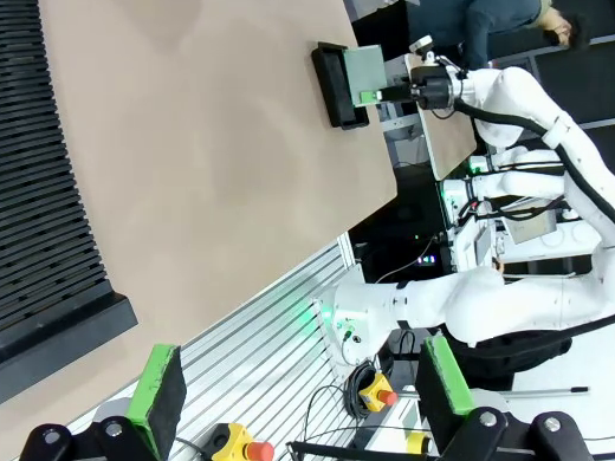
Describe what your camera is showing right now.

A tan tabletop fills much of the view, with a black slatted object on it at the left and a small black container near its far edge. On the right, a white robot arm reaches toward that container, with more robot equipment and a person in the background. Along the bottom are two black gripper fingers with green pads, and yellow and red buttons near a ridged metal surface.

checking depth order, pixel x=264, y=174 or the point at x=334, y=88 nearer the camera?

pixel x=264, y=174

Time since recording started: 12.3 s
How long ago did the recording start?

The recording started 12.3 s ago.

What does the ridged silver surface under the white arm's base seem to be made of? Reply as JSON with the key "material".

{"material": "metal"}

